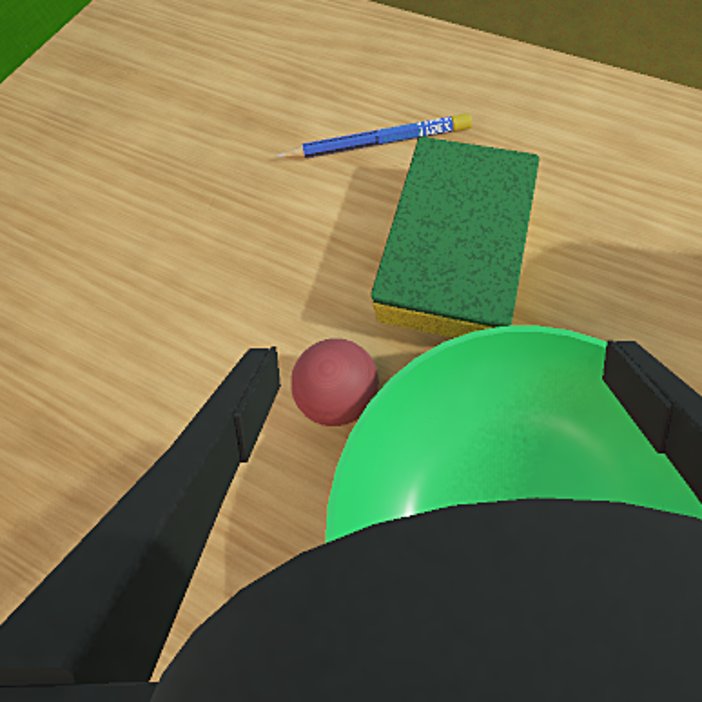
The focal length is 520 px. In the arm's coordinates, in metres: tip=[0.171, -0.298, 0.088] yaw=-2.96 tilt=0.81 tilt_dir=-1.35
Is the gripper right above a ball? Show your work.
Ball: at (334, 381)
Going straight down, the gripper lands at: (437, 446)
Gap right in the image ~ -0.045 m
Gap up in the image ~ 0.024 m
Image right, in the arm's axes = (cos(yaw), sin(yaw)) = (cos(-2.96), sin(-2.96)) = (-0.984, -0.181)
Image up, in the arm's axes = (-sin(yaw), cos(yaw)) = (0.181, -0.984)
Move = gap right * image right + gap up * image up = -0.045 * (-0.984, -0.181) + 0.024 * (0.181, -0.984) = (0.049, -0.015) m
Target = tip + move = (0.171, -0.298) + (0.049, -0.015) = (0.220, -0.313) m
Distance to move = sqrt(0.049**2 + (-0.015)**2) = 0.051 m
Lined up (within 0.02 m)? 0.051 >= 0.02, so no
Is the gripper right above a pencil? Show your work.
Pencil: at (380, 136)
Going straight down, the gripper lands at: (437, 446)
Gap right in the image ~ -0.028 m
Gap up in the image ~ 0.199 m
Image right, in the arm's axes = (cos(yaw), sin(yaw)) = (cos(-2.96), sin(-2.96)) = (-0.984, -0.181)
Image up, in the arm's axes = (-sin(yaw), cos(yaw)) = (0.181, -0.984)
Move = gap right * image right + gap up * image up = -0.028 * (-0.984, -0.181) + 0.199 * (0.181, -0.984) = (0.064, -0.191) m
Target = tip + move = (0.171, -0.298) + (0.064, -0.191) = (0.235, -0.489) m
Distance to move = sqrt(0.064**2 + (-0.191)**2) = 0.201 m
Lined up (within 0.02 m)? 0.201 >= 0.02, so no
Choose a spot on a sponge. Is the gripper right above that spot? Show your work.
Sponge: at (456, 240)
Going straight down, the gripper lands at: (437, 446)
Gap right in the image ~ 0.015 m
Gap up in the image ~ 0.102 m
Image right, in the arm's axes = (cos(yaw), sin(yaw)) = (cos(-2.96), sin(-2.96)) = (-0.984, -0.181)
Image up, in the arm's axes = (-sin(yaw), cos(yaw)) = (0.181, -0.984)
Move = gap right * image right + gap up * image up = 0.015 * (-0.984, -0.181) + 0.102 * (0.181, -0.984) = (0.004, -0.103) m
Target = tip + move = (0.171, -0.298) + (0.004, -0.103) = (0.175, -0.401) m
Distance to move = sqrt(0.004**2 + (-0.103)**2) = 0.103 m
Lined up (within 0.02 m)? 0.103 >= 0.02, so no
